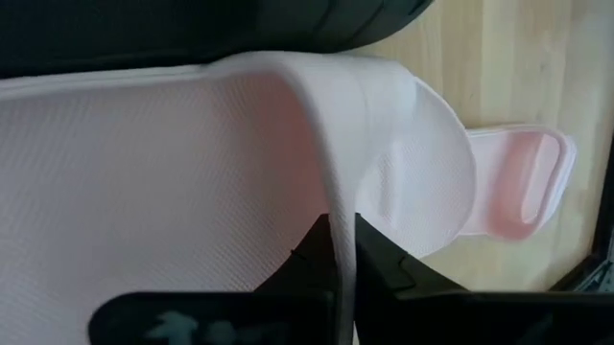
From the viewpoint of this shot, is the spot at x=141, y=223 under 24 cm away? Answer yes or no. yes
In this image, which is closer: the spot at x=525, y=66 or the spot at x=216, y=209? the spot at x=216, y=209
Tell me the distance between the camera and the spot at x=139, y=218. Maybe 12.7 cm.
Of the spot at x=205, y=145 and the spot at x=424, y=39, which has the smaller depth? The spot at x=205, y=145 is nearer.
